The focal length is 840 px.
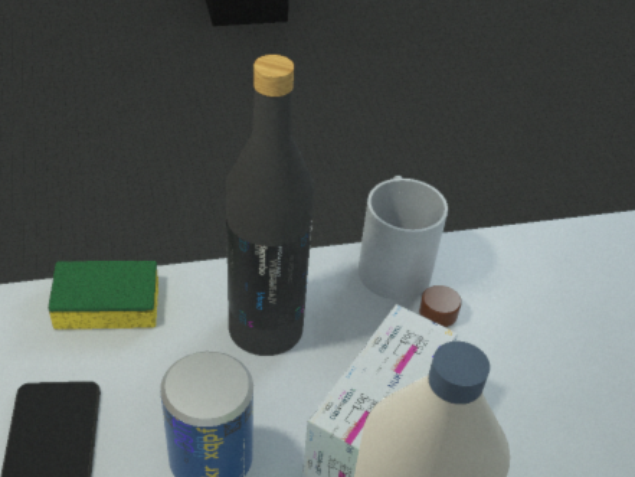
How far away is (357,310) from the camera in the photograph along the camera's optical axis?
2.874 feet

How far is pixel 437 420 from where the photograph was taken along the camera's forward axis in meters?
0.443

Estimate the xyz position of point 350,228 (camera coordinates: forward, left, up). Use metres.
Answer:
(2.308, -0.091, 0.027)

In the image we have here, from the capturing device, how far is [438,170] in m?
2.517

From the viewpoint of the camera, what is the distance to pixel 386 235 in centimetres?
83.6

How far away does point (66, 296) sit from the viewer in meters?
0.820

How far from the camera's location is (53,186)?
92.63 inches

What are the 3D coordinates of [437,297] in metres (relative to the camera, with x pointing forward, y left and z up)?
(0.865, -0.123, -0.061)

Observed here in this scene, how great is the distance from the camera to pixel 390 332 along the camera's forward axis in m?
0.742

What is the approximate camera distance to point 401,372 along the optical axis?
71.0 cm

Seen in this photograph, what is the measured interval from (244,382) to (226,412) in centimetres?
3.2

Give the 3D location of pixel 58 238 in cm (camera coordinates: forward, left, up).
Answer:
(220.5, 67.8, 0.0)

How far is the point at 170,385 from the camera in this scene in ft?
2.153

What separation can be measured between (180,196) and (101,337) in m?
1.554

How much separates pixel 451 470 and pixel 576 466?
35.5 centimetres
